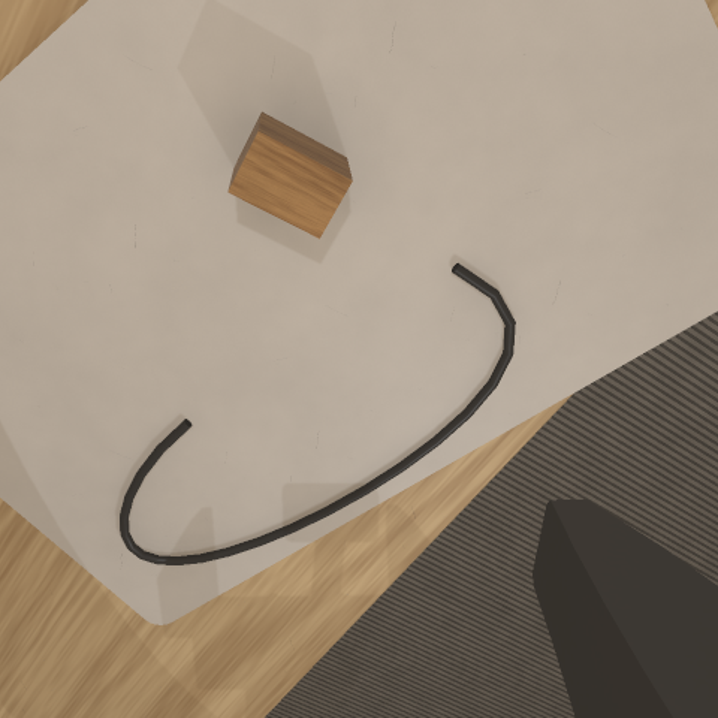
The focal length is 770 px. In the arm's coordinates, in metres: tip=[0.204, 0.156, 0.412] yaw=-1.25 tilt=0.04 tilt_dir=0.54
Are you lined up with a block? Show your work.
Block: pixel (290, 175)
Spot straight below the gripper: (272, 102)
Gap right in the picture ~ 0.009 m
Gap up in the picture ~ -0.026 m
Picture right, in the arm's axes = (cos(yaw), sin(yaw)) = (cos(-1.25), sin(-1.25)) = (0.315, -0.949)
Picture up, in the arm's axes = (-sin(yaw), cos(yaw)) = (0.949, 0.315)
Move = gap right * picture right + gap up * picture up = 0.009 * (0.315, -0.949) + (-0.026) * (0.949, 0.315) = (-0.022, -0.017) m
New position = tip + move = (0.204, 0.156) + (-0.022, -0.017) = (0.182, 0.139) m
Length of the move = sqrt((-0.022)**2 + (-0.017)**2) = 0.028 m
Lined up (within 0.02 m)? 0.028 >= 0.02, so no
